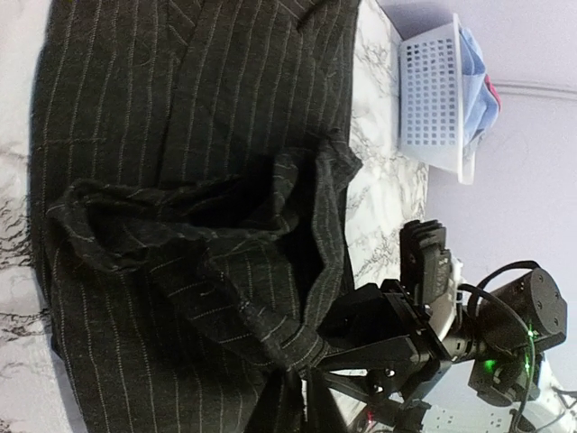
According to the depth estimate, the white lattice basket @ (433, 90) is 381 mm from the camera.
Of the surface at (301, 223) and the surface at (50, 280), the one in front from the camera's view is the surface at (50, 280).
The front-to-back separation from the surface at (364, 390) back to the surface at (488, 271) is 431 mm.
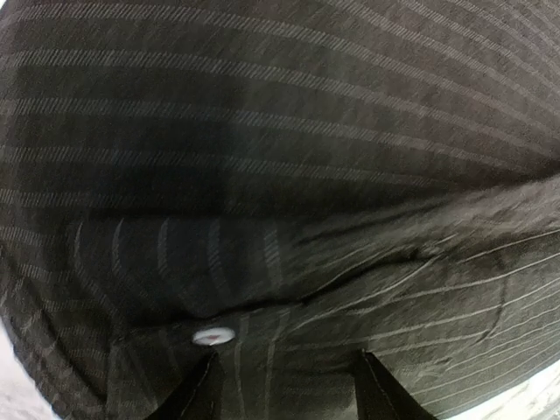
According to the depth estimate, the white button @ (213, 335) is 85 mm from the camera.
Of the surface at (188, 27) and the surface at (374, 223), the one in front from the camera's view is the surface at (188, 27).
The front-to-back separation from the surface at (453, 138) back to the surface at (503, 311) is 27 mm.
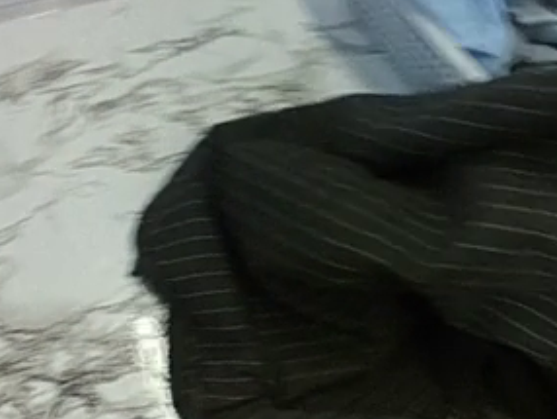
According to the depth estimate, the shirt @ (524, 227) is 294 mm from the camera.
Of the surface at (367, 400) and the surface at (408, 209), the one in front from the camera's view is the surface at (408, 209).
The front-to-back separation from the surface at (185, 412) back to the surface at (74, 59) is 118 mm.
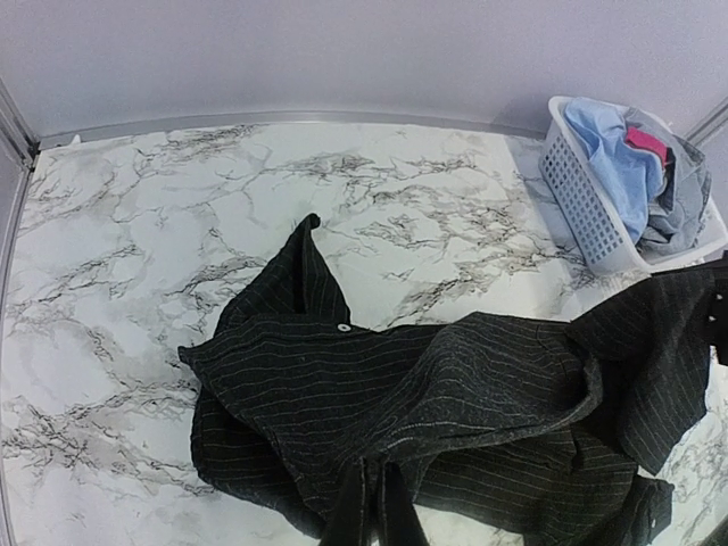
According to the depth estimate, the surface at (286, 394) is 294 mm from the camera.
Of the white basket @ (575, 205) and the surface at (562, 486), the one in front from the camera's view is the surface at (562, 486).
